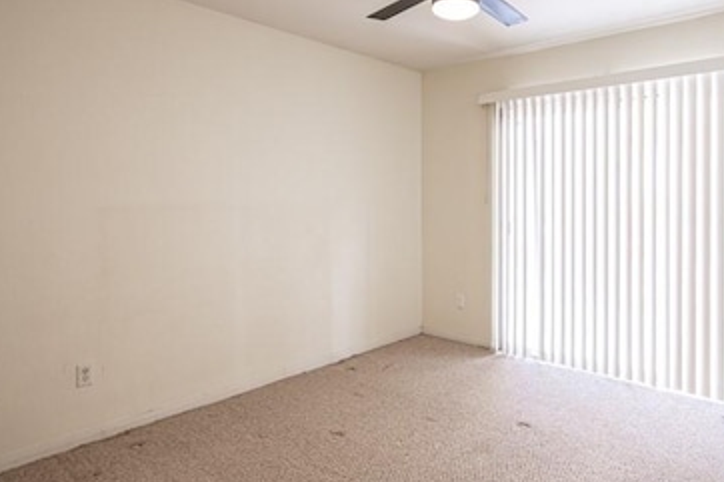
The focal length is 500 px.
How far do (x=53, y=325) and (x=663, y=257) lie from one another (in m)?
3.68

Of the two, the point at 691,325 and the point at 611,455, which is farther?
the point at 691,325

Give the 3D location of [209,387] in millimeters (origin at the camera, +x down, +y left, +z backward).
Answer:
(931, 954, -3543)

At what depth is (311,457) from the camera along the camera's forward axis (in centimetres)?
275

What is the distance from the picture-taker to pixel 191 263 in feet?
11.2

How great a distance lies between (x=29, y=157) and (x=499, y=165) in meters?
3.14

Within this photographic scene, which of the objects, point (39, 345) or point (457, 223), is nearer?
point (39, 345)

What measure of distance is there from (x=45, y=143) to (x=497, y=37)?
2962mm

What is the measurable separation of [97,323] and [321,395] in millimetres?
1418

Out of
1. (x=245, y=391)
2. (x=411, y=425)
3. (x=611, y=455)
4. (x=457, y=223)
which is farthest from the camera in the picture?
(x=457, y=223)

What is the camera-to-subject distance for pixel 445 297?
4.68 m

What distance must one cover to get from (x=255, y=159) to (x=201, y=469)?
1947 mm

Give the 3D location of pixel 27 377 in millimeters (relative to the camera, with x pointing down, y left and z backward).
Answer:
(660, 1641, -2861)

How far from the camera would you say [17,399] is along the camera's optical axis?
112 inches

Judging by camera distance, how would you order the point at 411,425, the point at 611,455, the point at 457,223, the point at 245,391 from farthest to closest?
1. the point at 457,223
2. the point at 245,391
3. the point at 411,425
4. the point at 611,455

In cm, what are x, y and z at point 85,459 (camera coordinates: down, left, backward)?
(109, 137, -290)

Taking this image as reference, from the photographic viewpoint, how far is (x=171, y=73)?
321 centimetres

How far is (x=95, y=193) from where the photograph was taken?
9.84 ft

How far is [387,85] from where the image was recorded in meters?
4.44

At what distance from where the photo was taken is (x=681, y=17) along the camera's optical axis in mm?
2956

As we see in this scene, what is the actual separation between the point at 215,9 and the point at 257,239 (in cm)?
157

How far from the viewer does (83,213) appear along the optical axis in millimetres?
2968

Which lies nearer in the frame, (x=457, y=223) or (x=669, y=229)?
(x=669, y=229)
